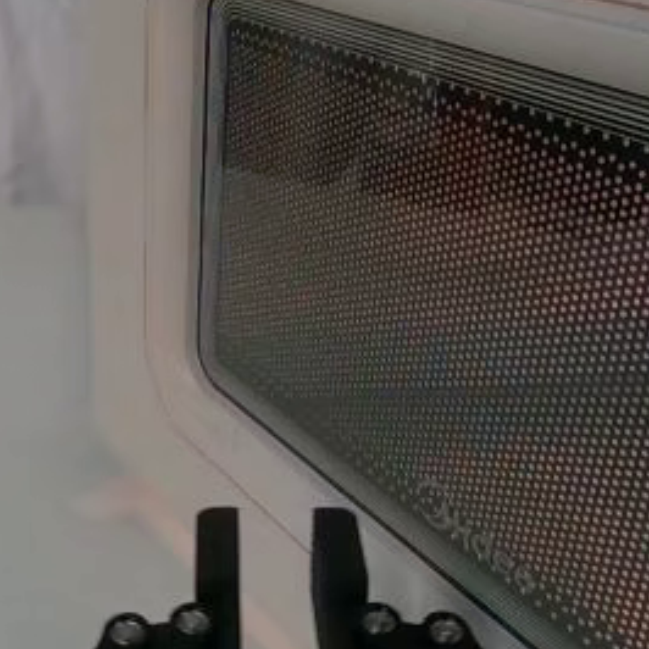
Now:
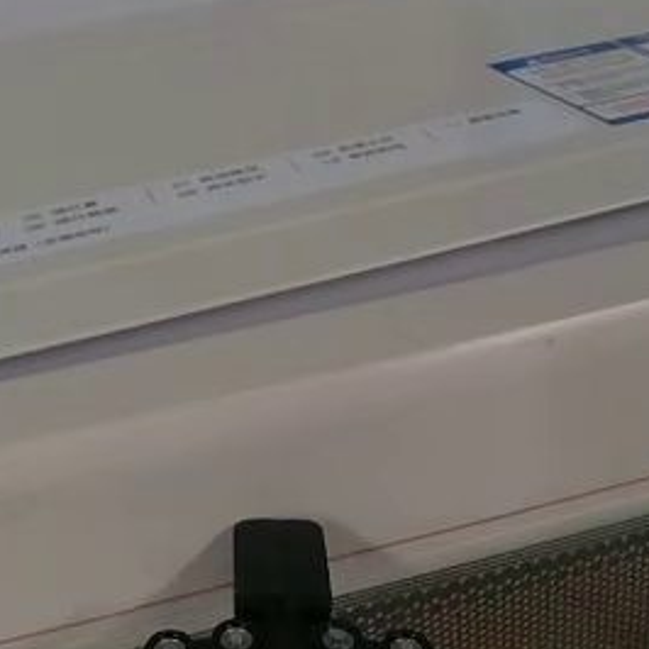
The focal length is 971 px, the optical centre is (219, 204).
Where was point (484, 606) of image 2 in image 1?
out of view
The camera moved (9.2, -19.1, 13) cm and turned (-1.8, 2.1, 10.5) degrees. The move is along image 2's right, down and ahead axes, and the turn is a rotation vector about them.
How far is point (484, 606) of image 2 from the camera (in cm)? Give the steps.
Match in image 1: out of view, so can't triangulate
Estimated depth ≈ 19.3 cm
